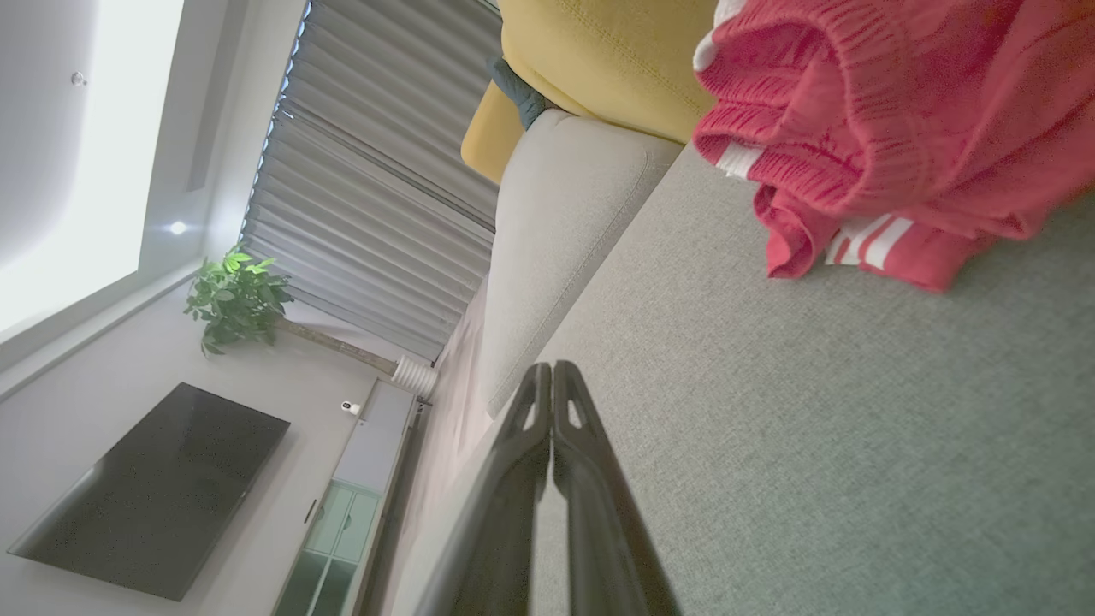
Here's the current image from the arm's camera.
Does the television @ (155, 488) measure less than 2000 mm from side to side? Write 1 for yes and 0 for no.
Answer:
1
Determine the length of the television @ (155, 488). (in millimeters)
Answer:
1183 mm
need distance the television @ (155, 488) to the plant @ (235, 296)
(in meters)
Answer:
1.445 m
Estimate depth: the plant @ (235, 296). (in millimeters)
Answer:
3063 mm
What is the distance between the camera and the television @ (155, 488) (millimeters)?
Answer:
2180 mm
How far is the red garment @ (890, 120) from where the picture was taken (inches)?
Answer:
4.5 in
